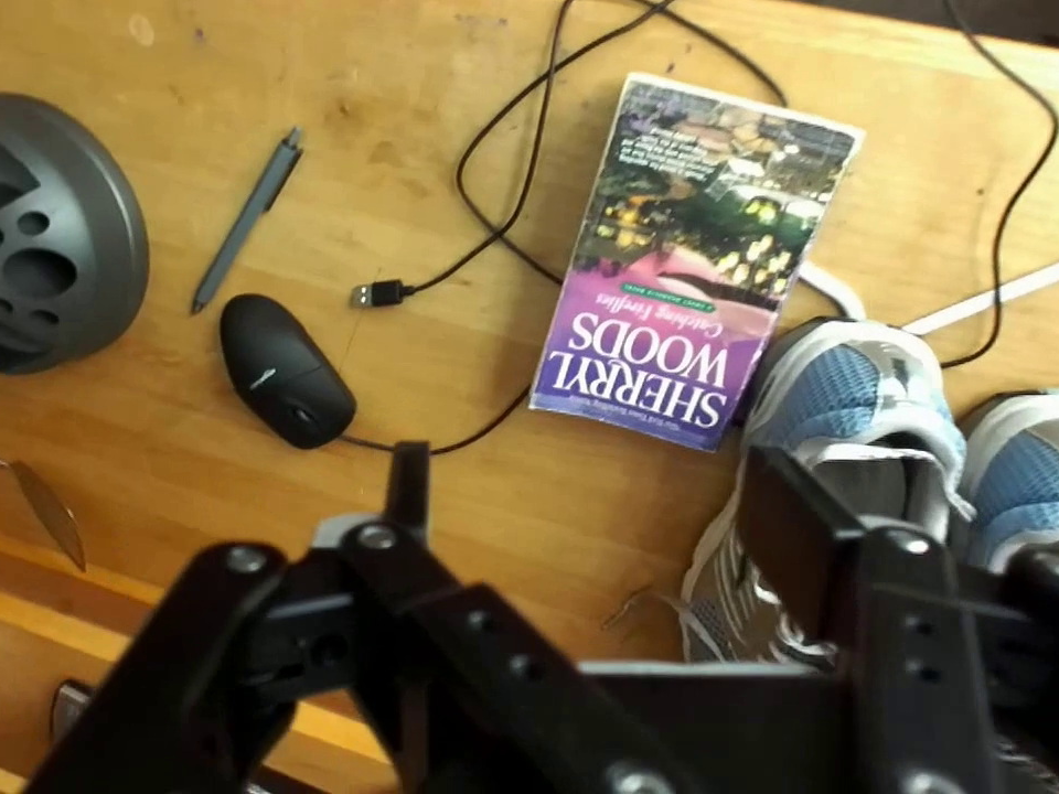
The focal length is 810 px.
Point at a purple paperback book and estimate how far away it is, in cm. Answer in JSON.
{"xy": [683, 266], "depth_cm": 39.0}
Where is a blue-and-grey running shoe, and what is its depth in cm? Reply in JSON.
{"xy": [844, 379], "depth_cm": 35.8}
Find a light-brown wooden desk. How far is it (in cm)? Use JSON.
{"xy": [384, 156], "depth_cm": 44.9}
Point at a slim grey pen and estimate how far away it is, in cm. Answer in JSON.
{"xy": [246, 222], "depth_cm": 48.0}
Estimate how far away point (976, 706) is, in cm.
8.1
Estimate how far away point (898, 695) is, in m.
0.08
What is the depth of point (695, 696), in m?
0.09
